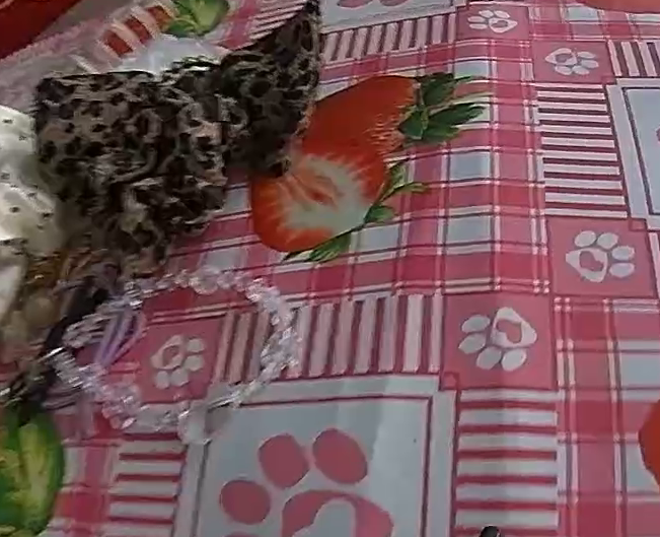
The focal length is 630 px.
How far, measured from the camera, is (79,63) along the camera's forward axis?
22.7cm

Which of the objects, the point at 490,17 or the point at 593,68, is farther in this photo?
the point at 490,17

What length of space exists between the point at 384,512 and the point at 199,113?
13.8 cm

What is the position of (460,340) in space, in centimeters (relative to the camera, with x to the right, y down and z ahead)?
(3.4, 1.9, 16.2)

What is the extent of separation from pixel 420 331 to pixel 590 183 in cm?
7.3

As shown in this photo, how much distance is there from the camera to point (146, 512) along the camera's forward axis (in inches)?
6.39

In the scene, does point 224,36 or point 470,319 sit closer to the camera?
point 470,319

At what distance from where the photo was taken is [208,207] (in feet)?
0.65

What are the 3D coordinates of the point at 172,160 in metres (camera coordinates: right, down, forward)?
(-0.051, -0.036, 0.197)

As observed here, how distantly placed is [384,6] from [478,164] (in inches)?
4.70

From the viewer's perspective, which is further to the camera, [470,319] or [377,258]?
[377,258]

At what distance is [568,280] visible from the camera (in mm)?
164

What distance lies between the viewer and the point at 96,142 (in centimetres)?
21.3

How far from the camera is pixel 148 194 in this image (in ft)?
0.64

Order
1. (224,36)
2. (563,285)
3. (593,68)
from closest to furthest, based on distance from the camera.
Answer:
(563,285), (593,68), (224,36)

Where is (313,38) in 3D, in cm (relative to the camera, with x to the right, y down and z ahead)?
(-0.8, -8.1, 20.8)

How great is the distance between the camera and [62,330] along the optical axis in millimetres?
205

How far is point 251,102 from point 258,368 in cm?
9.3

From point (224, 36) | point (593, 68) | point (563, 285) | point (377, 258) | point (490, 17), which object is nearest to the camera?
point (563, 285)

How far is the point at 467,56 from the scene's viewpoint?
233 mm

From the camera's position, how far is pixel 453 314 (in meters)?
0.17

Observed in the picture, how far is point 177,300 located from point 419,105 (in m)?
0.11

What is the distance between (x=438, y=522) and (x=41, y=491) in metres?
0.13
